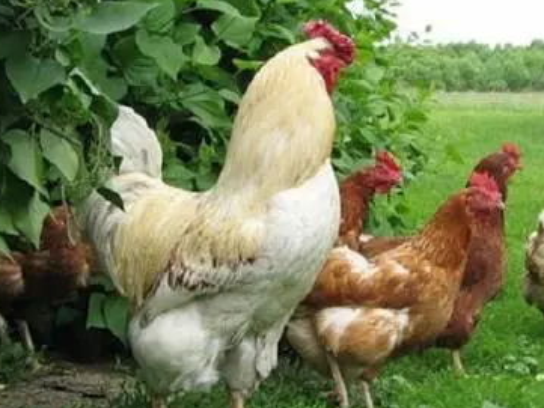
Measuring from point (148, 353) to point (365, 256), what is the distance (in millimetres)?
1748

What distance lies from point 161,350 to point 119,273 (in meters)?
0.42

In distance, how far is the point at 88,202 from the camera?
4.80 metres

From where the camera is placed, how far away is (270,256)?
4.21m

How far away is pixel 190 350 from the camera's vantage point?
4405mm

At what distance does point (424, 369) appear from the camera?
667cm

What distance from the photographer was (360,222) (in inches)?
243

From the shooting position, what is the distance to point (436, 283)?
5656mm

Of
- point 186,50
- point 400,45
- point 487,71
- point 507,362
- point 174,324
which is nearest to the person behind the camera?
point 174,324

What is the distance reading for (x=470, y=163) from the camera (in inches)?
721

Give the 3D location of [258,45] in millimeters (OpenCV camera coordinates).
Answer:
(-62, -726, 5874)

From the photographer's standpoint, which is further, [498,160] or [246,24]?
[498,160]

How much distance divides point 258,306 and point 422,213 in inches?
317

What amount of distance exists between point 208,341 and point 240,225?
17.7 inches

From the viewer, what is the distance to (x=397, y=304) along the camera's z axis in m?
5.52

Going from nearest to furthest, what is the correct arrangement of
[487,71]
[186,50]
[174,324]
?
[174,324]
[186,50]
[487,71]

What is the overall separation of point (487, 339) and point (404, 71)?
2060mm

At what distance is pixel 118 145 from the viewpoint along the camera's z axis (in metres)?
4.79

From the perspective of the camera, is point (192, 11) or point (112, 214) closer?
point (112, 214)

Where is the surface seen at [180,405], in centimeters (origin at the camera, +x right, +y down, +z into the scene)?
(-37, 82, 518)

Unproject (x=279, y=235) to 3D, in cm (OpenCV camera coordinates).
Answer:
(2, 10, 420)

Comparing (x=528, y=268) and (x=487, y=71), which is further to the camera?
(x=487, y=71)

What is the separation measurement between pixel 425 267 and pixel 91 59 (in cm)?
265
